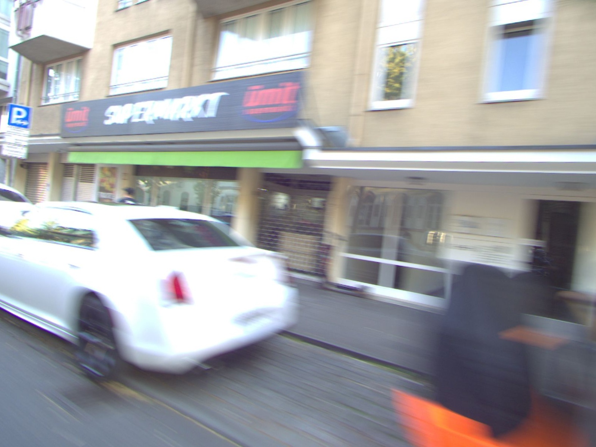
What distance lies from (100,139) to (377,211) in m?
8.04

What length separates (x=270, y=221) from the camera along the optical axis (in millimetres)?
9207

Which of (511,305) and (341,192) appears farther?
(341,192)

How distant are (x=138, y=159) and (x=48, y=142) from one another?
4.78m

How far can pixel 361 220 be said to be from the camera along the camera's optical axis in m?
8.70

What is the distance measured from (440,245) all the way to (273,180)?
177 inches

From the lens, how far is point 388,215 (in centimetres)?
936

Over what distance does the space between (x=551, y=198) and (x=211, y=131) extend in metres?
6.60

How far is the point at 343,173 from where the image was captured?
6998mm

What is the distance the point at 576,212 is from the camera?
31.2ft

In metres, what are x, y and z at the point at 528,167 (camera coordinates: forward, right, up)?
(4.97, 3.17, 0.74)

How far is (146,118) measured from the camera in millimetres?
9422

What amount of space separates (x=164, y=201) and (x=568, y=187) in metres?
11.5

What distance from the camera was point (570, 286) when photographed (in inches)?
350

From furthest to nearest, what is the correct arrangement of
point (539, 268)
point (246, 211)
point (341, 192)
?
point (539, 268) > point (246, 211) > point (341, 192)

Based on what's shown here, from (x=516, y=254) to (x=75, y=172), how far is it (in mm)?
14783

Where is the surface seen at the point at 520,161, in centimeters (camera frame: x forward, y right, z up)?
(499, 306, 82)

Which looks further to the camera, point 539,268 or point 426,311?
point 539,268

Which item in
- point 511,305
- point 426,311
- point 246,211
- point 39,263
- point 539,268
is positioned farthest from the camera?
point 539,268

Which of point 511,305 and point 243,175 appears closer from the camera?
point 511,305

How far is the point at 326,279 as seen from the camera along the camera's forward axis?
24.3 feet

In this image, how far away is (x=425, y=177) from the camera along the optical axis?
628 centimetres

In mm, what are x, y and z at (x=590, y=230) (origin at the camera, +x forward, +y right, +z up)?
(6862, 5585, -132)
